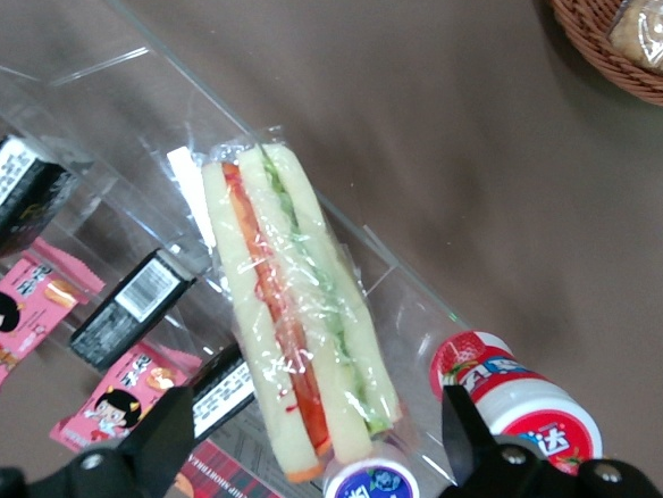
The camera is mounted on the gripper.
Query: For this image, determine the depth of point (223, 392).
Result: 25.9 cm
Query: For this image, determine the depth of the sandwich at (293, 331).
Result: 16.2 cm
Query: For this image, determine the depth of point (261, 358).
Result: 15.8 cm
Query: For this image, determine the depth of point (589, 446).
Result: 17.5 cm
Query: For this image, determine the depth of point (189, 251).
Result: 26.6 cm
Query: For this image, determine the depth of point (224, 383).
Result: 25.8 cm
